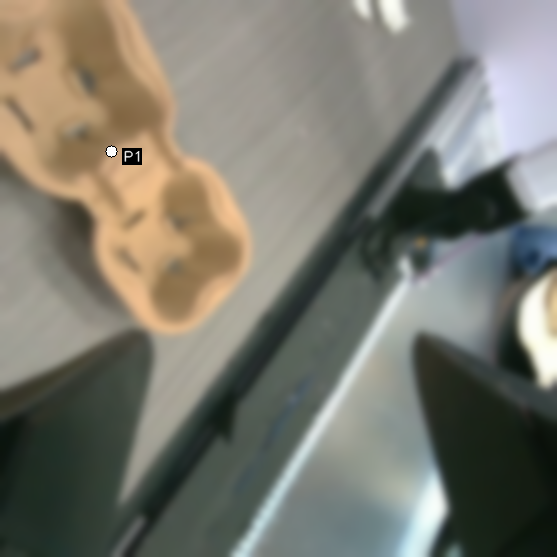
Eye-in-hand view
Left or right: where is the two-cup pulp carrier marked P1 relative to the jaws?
left
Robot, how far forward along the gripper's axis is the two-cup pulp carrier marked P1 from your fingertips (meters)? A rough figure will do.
0.14
